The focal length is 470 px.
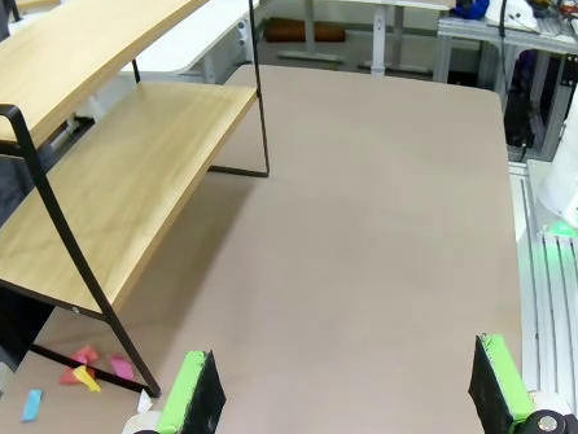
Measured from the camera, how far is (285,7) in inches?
132.10

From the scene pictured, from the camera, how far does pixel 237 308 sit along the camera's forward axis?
574 millimetres

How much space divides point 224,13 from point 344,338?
1.239m

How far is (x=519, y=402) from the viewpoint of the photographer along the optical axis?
95mm

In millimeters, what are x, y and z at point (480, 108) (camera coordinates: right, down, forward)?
(392, -225, 896)

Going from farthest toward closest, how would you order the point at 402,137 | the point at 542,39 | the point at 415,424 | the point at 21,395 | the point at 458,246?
the point at 542,39 > the point at 402,137 > the point at 458,246 > the point at 21,395 > the point at 415,424

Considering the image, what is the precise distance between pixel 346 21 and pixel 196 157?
10.113 ft

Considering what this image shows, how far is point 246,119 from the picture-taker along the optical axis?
0.898 meters

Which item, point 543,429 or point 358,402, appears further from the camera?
point 358,402

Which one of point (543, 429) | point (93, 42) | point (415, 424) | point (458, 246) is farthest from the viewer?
point (458, 246)

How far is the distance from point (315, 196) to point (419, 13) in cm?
297.8

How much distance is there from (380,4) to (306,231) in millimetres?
1522

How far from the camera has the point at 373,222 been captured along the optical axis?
671 mm

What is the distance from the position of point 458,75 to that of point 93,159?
104.30 inches

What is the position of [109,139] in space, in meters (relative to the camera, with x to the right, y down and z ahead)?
(-0.236, -0.101, 0.582)

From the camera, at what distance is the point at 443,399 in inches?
18.22

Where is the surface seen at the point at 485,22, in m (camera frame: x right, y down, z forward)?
(0.807, -0.809, 1.719)

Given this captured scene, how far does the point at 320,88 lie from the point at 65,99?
0.745 m

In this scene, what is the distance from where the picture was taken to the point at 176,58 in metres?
1.160

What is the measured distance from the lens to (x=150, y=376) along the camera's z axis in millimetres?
460

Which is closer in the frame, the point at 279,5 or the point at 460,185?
the point at 460,185

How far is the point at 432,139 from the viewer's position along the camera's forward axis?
0.816 meters

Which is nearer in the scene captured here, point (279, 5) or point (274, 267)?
point (274, 267)
